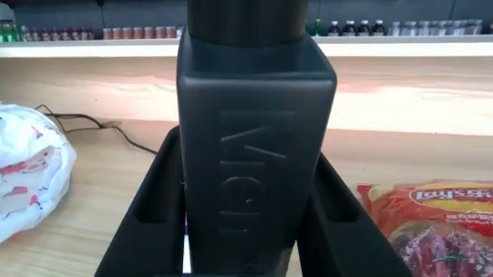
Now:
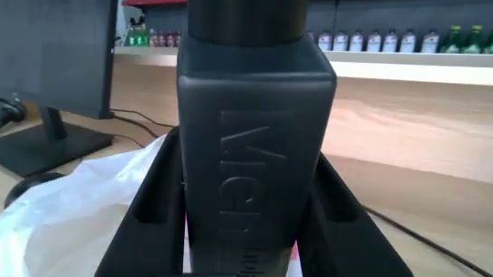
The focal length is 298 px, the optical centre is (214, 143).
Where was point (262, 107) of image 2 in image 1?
on the gripper
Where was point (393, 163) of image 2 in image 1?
hidden
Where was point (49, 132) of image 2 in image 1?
out of view
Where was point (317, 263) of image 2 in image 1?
on the gripper
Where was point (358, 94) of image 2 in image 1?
[149, 67]
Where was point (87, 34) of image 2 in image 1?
out of view
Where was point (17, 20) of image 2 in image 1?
out of view
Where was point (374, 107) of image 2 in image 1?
[162, 76]
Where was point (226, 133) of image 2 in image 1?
on the gripper
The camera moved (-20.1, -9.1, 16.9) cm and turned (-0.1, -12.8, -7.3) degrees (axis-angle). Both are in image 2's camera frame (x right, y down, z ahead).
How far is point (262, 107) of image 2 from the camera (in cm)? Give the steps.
Same point in image 1: it moves with the camera, so can't triangulate
Estimated depth ~ 6.5 cm
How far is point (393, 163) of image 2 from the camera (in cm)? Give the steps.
Same point in image 1: hidden, so can't triangulate
Estimated depth ~ 47.9 cm
